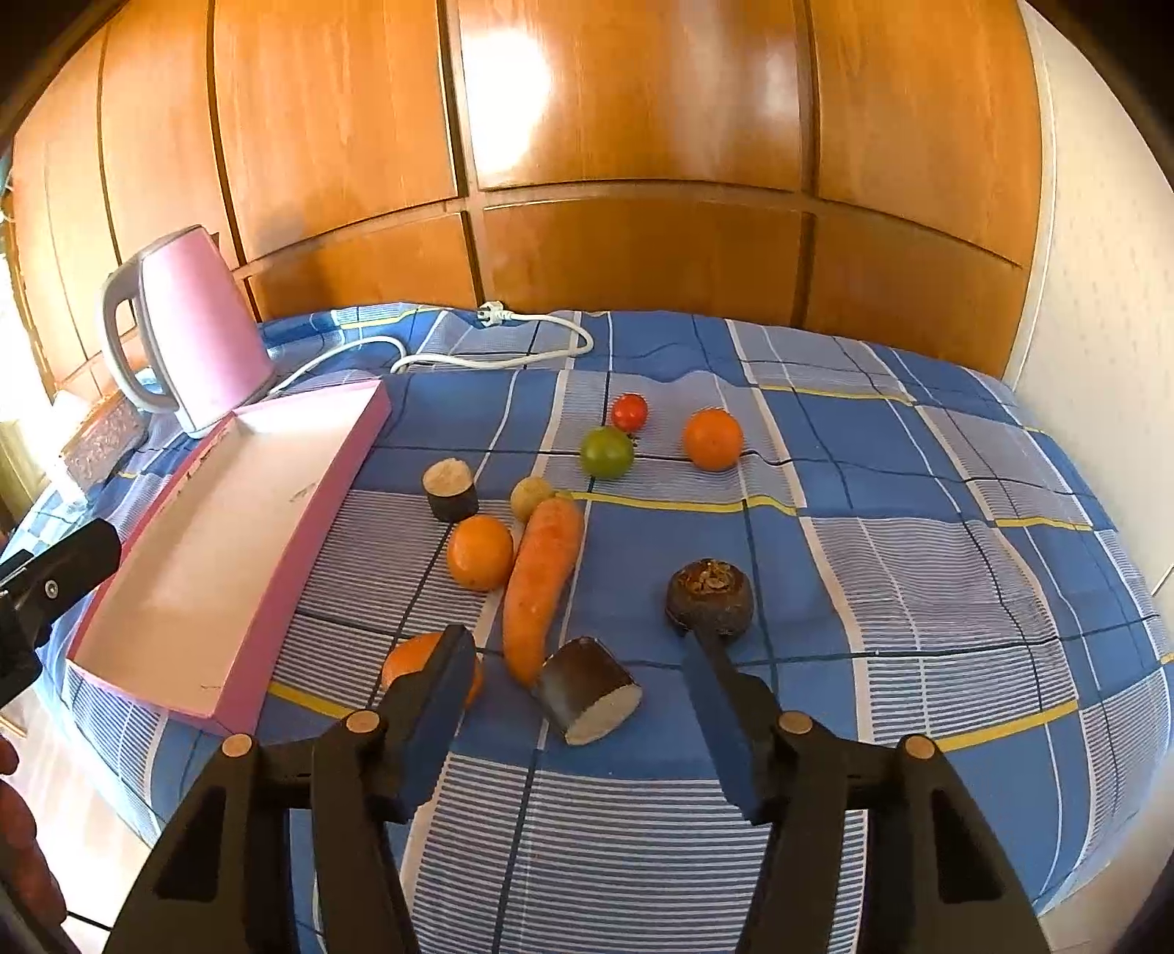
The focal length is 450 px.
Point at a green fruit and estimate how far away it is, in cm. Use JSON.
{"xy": [605, 452], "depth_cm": 27.0}
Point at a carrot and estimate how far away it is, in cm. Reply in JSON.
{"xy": [552, 538], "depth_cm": 21.4}
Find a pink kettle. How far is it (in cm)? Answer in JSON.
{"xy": [210, 359], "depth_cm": 35.2}
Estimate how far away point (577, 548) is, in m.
0.223
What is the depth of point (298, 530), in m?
0.217
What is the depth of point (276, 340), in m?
0.523
